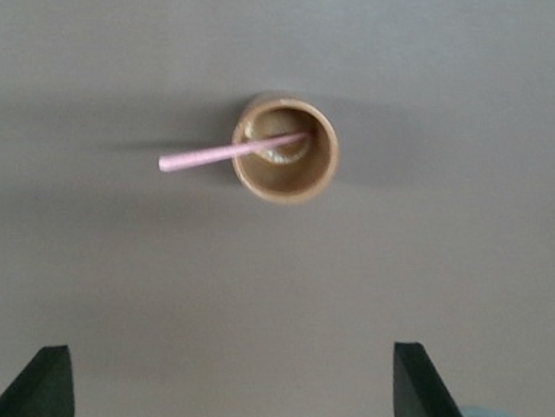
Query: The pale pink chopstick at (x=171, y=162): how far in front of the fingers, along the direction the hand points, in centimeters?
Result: 26.5 cm.
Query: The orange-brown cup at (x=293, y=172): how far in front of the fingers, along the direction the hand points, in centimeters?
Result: 34.8 cm.
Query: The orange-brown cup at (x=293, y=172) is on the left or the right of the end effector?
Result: Right.
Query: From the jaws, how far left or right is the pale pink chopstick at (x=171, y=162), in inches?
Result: Left 2.4 in.
